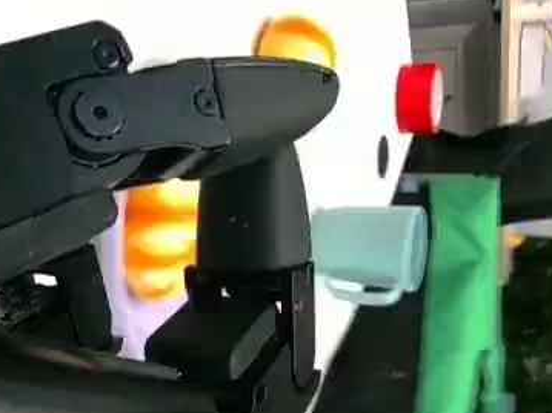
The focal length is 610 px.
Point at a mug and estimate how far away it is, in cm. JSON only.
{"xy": [372, 249], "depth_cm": 53.5}
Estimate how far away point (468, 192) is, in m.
1.162
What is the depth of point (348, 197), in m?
0.661
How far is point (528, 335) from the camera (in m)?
4.001
